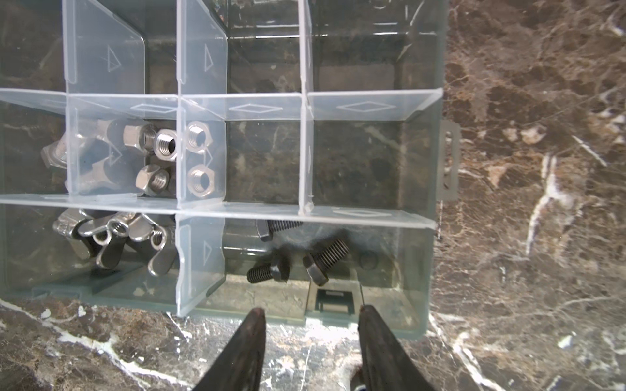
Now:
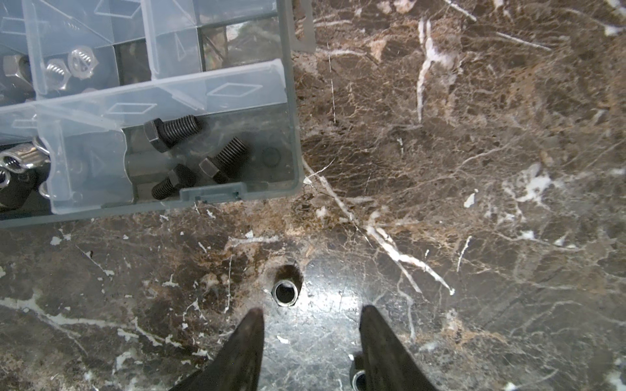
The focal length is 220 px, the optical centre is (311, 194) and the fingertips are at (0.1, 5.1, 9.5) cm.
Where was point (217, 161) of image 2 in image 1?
[321, 263]
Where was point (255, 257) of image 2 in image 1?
[335, 350]
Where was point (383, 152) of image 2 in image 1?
[484, 277]
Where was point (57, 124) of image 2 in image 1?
[189, 228]
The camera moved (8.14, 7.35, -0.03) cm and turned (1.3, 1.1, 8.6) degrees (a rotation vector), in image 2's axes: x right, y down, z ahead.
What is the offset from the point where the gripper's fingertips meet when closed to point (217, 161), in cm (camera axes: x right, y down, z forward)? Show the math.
Same point in image 1: (321, 263)
Lens distortion: small
Corrected for the turn = (321, 263) rotated by (-1.3, -1.1, -8.6) degrees = (327, 266)
Shift in x = 327 - 217 = 110 px
Pixels from centre = 327 - 311 = 16 px
Depth = (focal length × move right - pixels from centre × move ahead) / shift = (220 × 8.14 - 16 × (-0.03)) / 110 = (1790.8 - (-0.48)) / 110 = 1791.28 / 110 = 16.3 cm
Right of the camera = (x - centre x) × depth / focal length = (217 - 311) × 16.3 / 220 = -7.0 cm
Down from the camera = (y - centre y) × depth / focal length = (161 - 194) × 16.3 / 220 = -2.4 cm
Offset = (right, down, depth) - fingertips = (-7.0, -2.4, 16.3) - (0.1, 5.1, 9.5) = (-7.1, -7.5, 6.8) cm
Between the fingers? no
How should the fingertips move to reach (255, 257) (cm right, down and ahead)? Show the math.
Same point in image 1: (335, 350)
Lens distortion: small
Corrected for the turn = (335, 350) rotated by (-1.3, -1.1, -8.6) degrees = (355, 352)
Shift in x = 355 - 255 = 100 px
Pixels from centre = 355 - 311 = 44 px
Depth = (focal length × move right - pixels from centre × move ahead) / shift = (220 × 8.14 - 44 × (-0.03)) / 100 = (1790.8 - (-1.32)) / 100 = 1792.12 / 100 = 17.9 cm
Right of the camera ≈ -4.6 cm
Down from the camera ≈ 4.8 cm
Offset = (right, down, depth) - fingertips = (-4.6, 4.8, 17.9) - (0.1, 5.1, 9.5) = (-4.7, -0.3, 8.4) cm
Between the fingers? no
